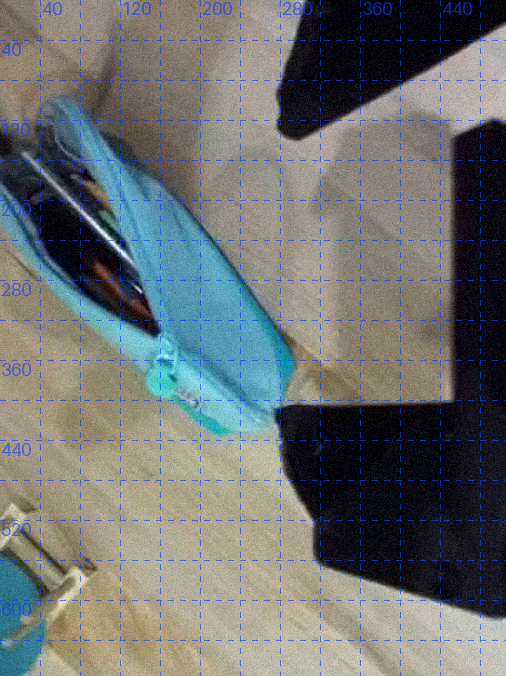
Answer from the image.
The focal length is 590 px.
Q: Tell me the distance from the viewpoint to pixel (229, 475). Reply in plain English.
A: 410 millimetres or so.
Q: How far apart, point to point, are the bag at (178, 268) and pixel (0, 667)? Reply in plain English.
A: Looks like 291 millimetres.
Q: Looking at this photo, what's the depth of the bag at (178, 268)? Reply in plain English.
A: 345 millimetres from the camera.
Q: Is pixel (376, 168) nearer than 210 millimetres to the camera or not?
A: no
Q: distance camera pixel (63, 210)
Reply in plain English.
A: Maybe 387 millimetres.
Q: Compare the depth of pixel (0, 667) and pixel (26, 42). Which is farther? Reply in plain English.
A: Pixel (26, 42), it's more distant.
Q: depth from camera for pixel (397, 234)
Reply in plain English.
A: Close to 380 millimetres.
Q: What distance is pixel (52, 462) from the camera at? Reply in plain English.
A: Close to 442 millimetres.
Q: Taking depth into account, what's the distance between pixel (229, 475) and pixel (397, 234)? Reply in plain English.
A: 196 millimetres
